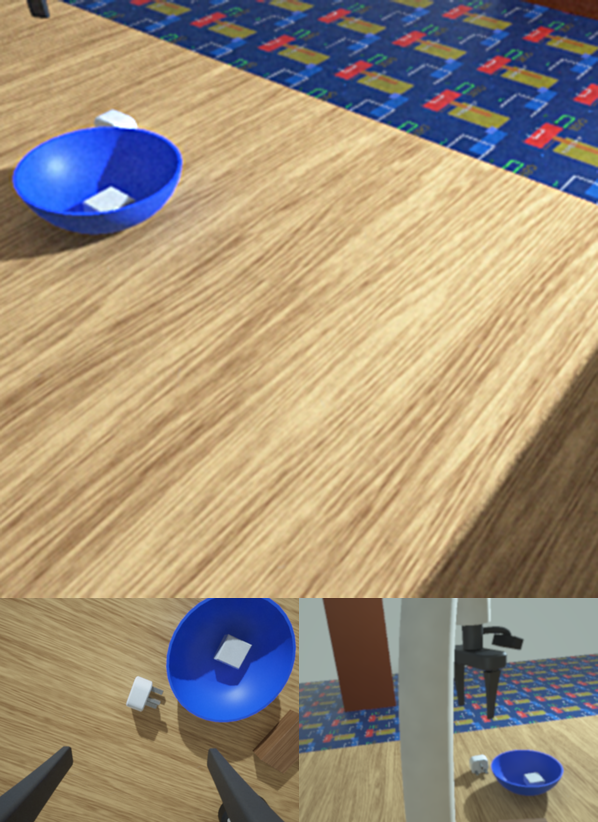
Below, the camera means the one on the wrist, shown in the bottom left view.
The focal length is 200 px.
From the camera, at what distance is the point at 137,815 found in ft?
1.17

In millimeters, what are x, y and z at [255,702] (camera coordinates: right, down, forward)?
(135, -9, 249)

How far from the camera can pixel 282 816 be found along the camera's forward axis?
34.8cm

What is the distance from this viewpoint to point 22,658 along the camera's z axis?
0.902ft

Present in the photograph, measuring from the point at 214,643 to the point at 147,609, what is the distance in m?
0.10

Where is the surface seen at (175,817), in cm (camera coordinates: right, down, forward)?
(4.8, 19.8, 35.5)

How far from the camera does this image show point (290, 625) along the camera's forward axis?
0.687 feet

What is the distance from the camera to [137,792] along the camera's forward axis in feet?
1.11

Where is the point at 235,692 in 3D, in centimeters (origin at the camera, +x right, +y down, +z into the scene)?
(11.8, -2.3, 26.8)

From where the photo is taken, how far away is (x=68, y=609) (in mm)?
254

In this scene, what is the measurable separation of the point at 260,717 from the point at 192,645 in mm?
149

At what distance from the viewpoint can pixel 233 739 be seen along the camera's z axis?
30.3 cm

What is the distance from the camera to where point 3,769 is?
0.33 m

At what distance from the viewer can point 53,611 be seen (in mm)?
256
